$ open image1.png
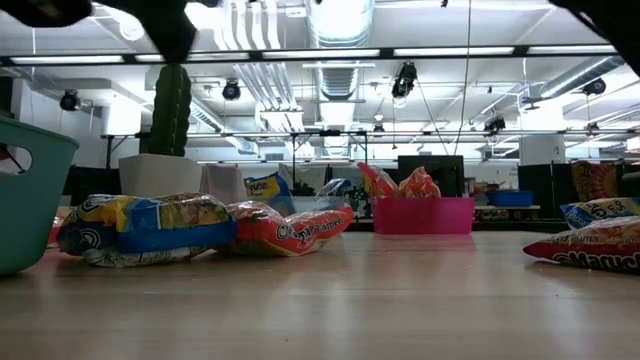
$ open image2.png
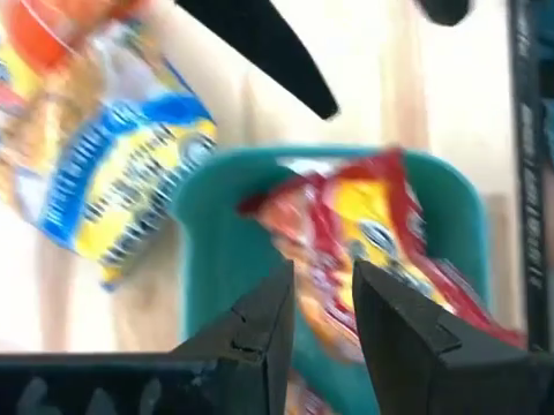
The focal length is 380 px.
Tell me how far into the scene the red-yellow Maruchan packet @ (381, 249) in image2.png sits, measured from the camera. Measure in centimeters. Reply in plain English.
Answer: Estimated at 14.4cm.
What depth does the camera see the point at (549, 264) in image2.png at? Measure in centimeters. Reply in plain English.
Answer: Maybe 24.8cm.
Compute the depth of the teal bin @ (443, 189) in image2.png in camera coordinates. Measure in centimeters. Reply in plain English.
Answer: It's 17.0cm away.
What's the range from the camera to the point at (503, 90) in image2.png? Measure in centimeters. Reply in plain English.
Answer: 25.1cm, roughly.
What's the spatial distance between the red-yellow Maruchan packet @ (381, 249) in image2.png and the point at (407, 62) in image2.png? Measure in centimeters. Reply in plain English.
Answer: They're about 16.2cm apart.
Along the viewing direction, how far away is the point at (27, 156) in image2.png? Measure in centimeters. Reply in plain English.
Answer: I'd say 19.2cm.
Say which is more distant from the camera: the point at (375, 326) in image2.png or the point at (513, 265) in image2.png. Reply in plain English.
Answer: The point at (513, 265) in image2.png is the more distant one.
